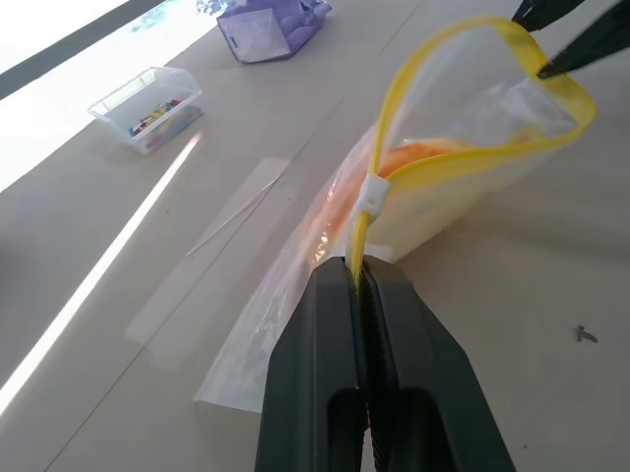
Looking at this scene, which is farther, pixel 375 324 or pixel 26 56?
pixel 26 56

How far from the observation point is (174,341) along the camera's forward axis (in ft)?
0.770

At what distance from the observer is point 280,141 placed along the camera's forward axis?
0.350 m

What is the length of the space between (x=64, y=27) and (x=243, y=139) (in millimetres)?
532

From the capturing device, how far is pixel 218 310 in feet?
0.785

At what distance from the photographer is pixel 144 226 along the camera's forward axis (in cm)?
33.2

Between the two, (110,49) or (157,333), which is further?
(110,49)

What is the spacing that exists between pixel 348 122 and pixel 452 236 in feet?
0.529

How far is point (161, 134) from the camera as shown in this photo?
430 millimetres

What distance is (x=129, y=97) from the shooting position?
1.546ft

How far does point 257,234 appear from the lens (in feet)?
0.900

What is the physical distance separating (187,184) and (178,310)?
0.474ft

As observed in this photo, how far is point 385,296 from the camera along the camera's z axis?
0.073m

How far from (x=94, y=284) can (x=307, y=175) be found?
186mm

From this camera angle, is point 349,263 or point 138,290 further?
point 138,290

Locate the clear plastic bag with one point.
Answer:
[463,187]

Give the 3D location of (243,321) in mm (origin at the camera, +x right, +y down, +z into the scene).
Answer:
(-41, 46, 226)

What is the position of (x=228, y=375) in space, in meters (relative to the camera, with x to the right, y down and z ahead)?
(-0.045, 0.071, 0.205)
